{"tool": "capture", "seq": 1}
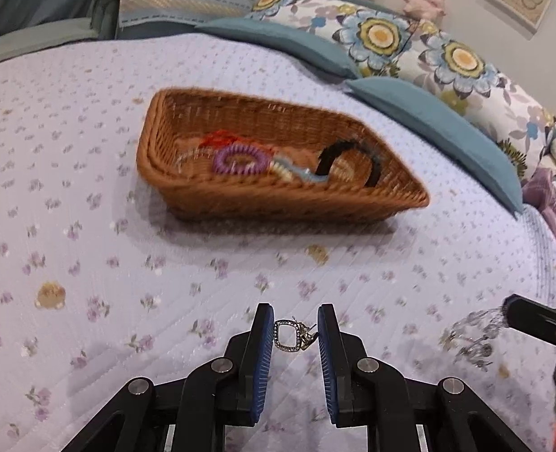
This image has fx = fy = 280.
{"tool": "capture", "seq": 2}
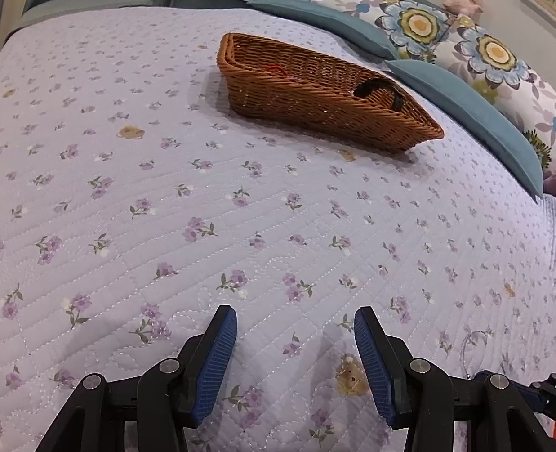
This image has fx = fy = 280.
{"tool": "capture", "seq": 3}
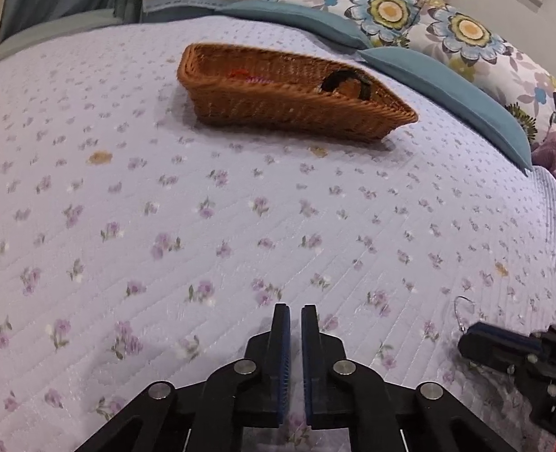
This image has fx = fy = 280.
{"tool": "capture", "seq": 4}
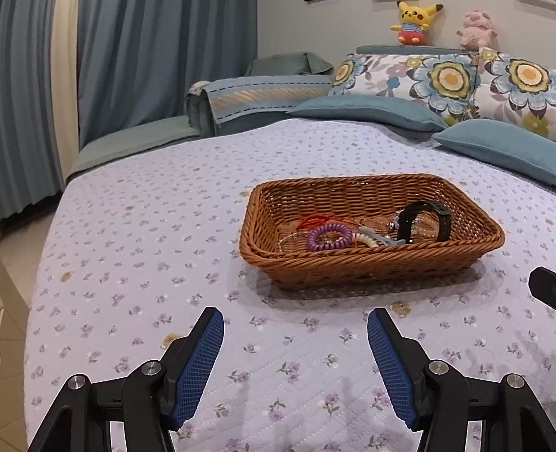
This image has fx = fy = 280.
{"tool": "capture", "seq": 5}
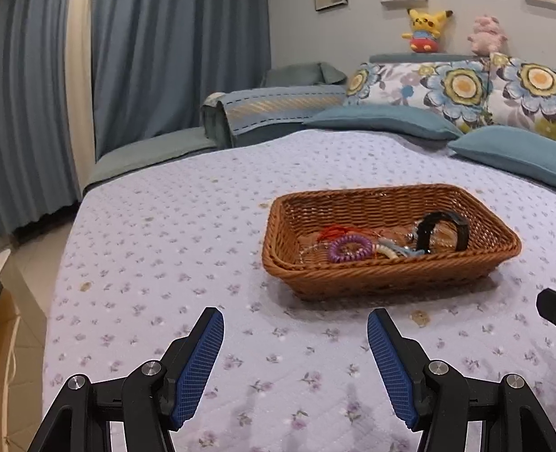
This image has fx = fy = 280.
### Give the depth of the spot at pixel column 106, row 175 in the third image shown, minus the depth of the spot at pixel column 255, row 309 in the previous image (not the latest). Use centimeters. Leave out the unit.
-7.6

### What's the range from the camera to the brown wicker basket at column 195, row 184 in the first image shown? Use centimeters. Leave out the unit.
17.3

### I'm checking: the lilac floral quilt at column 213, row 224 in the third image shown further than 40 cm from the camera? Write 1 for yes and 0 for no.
0

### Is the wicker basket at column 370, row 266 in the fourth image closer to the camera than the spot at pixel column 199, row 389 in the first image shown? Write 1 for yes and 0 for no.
0

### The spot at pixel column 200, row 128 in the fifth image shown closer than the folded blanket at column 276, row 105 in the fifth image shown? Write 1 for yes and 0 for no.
0

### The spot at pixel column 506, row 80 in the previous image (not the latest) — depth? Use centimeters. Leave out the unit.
61.5

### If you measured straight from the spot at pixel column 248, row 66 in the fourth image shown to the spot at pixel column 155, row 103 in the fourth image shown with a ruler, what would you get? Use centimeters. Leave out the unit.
87.5

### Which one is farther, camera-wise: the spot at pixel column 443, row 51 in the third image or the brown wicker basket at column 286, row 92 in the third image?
spot at pixel column 443, row 51 in the third image

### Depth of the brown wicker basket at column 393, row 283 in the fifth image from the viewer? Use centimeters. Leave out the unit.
26.0

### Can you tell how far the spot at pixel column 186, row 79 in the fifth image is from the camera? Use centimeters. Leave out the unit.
195.7

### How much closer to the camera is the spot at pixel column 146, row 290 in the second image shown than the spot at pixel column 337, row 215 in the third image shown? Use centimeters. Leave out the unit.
10.1

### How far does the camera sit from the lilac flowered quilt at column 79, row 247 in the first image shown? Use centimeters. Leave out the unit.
16.1

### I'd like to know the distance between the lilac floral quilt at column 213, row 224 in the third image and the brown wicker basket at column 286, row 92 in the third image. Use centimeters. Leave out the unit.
14.9

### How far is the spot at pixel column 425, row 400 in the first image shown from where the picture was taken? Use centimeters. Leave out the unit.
5.9

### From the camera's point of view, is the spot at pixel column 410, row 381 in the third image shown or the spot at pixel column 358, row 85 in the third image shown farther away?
spot at pixel column 358, row 85 in the third image shown

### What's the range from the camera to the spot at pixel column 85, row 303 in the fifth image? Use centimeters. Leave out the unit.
28.7

